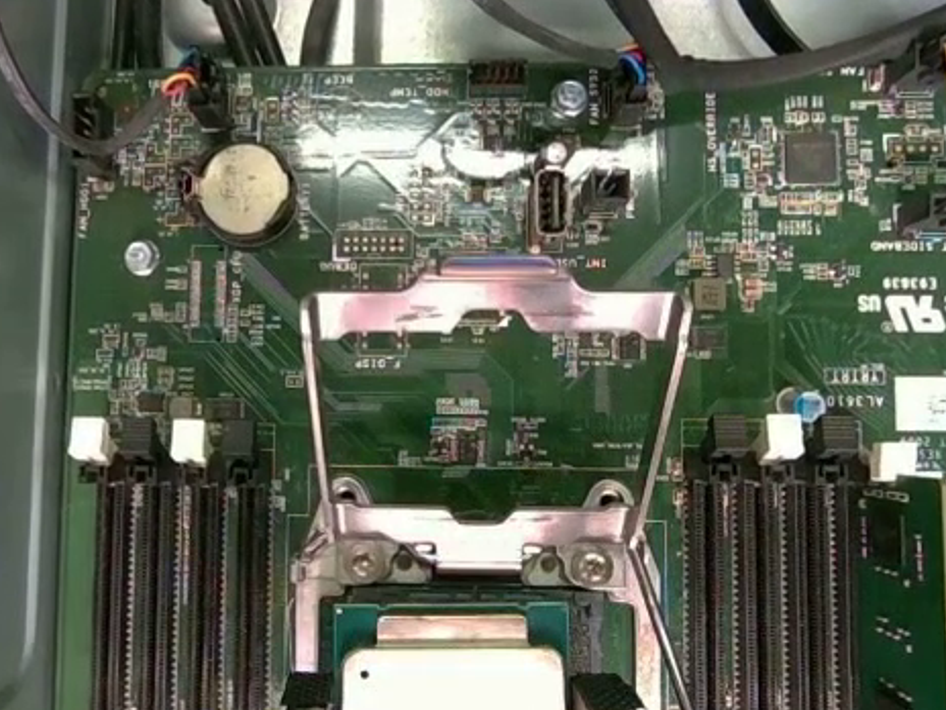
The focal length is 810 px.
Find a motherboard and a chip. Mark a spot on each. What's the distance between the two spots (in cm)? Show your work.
Motherboard: pixel (845, 227), depth: about 17.2 cm
Chip: pixel (808, 149), depth: about 17.3 cm
Difference in the image plane: about 1.8 cm
Depth difference = 17.3 - 17.2 = 0.1 cm
Distance = sqrt(difference in the image plane^2 + depth difference^2) = sqrt(1.8^2 + 0.1^2) = 1.8 cm
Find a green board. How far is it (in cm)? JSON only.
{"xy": [486, 419], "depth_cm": 17.3}
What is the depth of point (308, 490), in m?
0.173
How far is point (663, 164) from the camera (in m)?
0.175
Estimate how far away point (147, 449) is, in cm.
15.7
